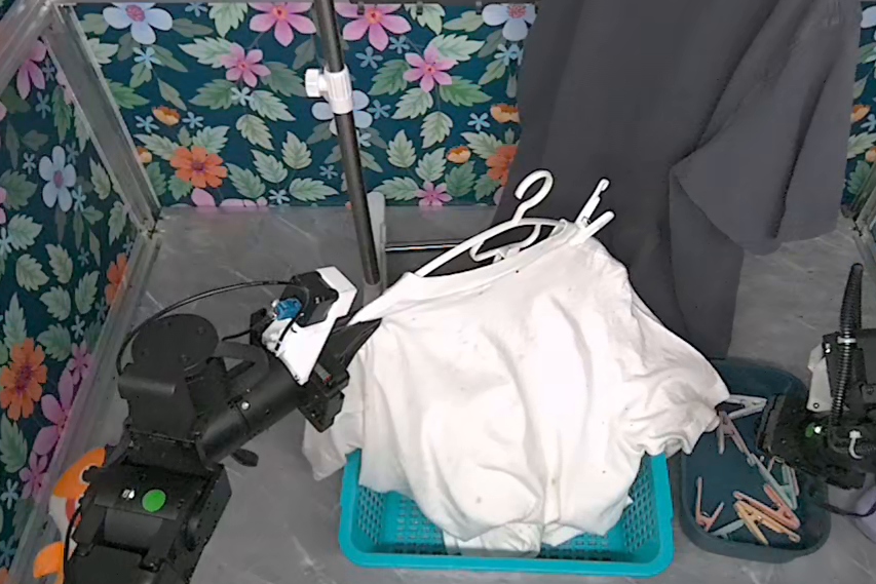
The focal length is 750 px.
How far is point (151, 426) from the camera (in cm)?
51.3
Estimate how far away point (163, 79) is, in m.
1.070
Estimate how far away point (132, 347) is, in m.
0.513
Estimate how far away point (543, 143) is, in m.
0.927
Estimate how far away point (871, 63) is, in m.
1.054
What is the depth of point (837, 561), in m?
0.874
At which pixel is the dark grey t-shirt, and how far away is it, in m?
(689, 74), 0.710 m
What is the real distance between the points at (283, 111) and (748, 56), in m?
0.691
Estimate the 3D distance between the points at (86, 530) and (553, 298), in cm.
49.9
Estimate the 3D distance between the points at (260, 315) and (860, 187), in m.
1.035
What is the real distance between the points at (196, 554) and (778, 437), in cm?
55.0
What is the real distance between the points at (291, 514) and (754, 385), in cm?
62.1
